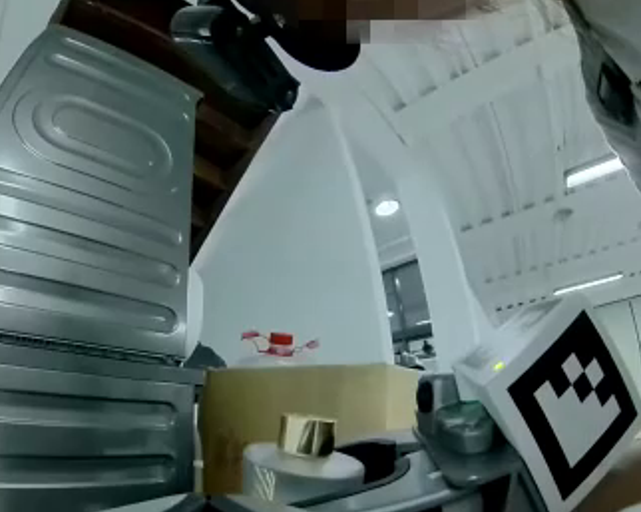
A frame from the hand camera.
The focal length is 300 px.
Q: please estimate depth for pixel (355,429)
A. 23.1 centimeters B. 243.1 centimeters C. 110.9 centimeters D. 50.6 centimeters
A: D
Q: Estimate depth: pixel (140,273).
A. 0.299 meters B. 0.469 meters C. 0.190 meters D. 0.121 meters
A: B
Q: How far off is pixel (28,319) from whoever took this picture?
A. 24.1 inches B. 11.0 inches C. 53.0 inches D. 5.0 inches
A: B
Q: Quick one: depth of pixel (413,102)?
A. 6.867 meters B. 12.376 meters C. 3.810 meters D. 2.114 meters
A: D
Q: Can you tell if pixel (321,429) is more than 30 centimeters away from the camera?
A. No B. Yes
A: A
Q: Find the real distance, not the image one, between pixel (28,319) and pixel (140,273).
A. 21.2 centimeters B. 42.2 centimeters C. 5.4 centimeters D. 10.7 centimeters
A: A
